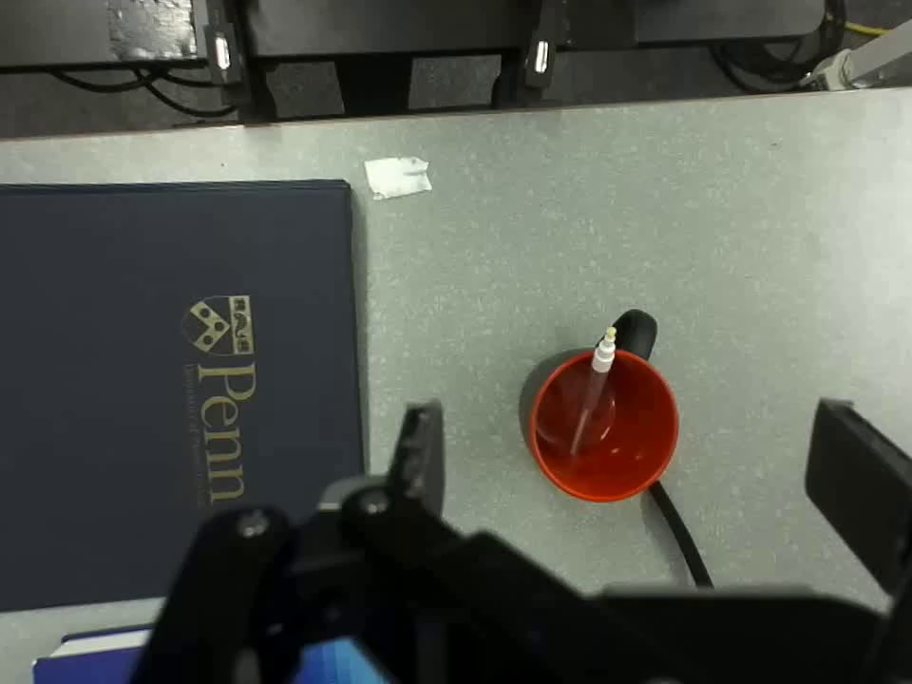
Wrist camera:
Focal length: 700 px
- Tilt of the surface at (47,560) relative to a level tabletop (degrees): 5°
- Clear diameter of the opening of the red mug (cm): 8.9 cm
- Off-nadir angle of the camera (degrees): 7°
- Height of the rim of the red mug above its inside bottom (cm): 5.8 cm
